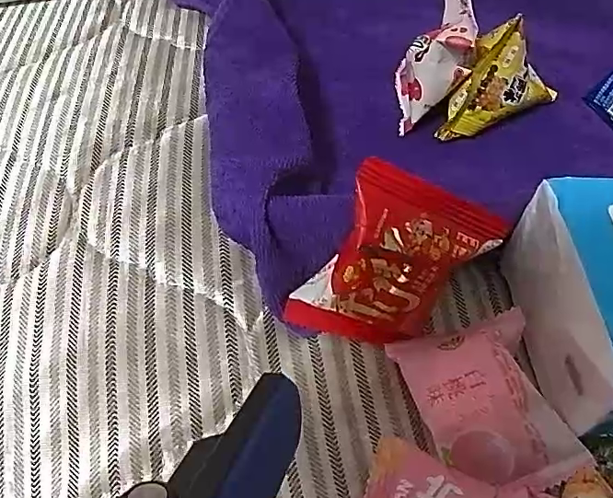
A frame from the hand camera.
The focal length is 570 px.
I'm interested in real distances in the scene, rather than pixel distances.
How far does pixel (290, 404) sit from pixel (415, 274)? Approximately 8.6 cm.
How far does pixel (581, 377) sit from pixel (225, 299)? Approximately 13.6 cm.
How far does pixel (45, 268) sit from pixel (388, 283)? Approximately 14.3 cm.
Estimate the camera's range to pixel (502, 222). Around 18.5 cm.
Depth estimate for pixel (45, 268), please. Estimated at 22.2 cm.
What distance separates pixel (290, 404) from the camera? The camera is 11.1 cm from pixel (290, 404).
